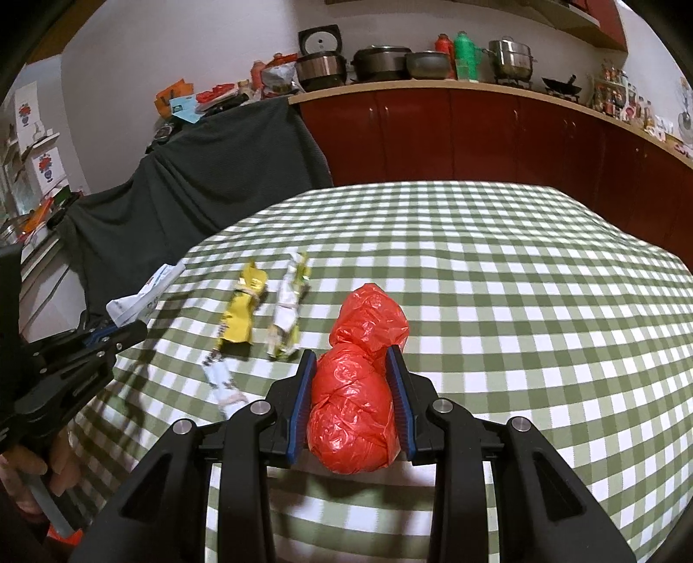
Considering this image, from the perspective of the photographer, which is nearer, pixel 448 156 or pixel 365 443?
pixel 365 443

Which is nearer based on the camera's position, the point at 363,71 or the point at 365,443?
the point at 365,443

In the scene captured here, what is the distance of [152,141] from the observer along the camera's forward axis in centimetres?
109.7

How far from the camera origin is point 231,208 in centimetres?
128.9

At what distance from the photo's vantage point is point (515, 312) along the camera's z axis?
0.577 feet

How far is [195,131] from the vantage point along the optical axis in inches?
40.97

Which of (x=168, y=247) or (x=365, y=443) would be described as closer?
(x=365, y=443)

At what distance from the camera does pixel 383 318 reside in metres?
0.127

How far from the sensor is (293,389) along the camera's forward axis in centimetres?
8.9

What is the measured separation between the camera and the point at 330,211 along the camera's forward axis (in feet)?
1.259

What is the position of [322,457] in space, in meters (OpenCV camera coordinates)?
(-0.010, 0.059, 0.081)

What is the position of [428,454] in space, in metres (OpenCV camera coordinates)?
(0.022, 0.046, 0.062)

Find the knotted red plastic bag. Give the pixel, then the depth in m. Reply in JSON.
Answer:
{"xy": [360, 390], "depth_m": 0.095}

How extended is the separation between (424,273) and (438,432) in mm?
167

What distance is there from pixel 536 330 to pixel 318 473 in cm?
17.4

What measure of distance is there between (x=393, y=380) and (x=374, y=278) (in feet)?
0.445

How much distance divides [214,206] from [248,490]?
59.80 inches

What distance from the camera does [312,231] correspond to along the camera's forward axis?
1.056 feet
